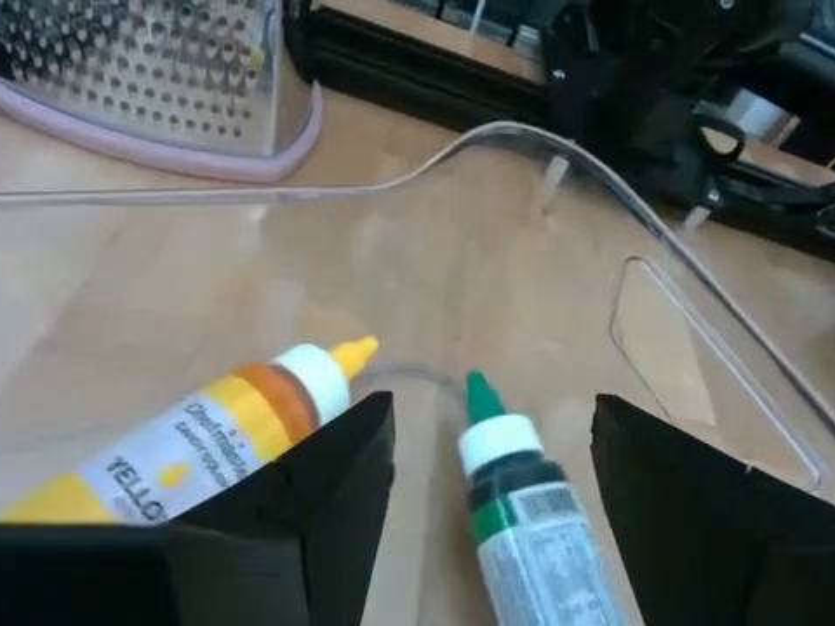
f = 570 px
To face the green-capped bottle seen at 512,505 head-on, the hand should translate 1.1 centimeters to the right and 5.1 centimeters down.
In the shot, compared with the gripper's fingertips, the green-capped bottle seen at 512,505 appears lower.
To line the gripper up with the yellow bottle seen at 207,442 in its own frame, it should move 7.3 centimeters to the left and 2.8 centimeters down.
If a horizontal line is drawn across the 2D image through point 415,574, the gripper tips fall above it.
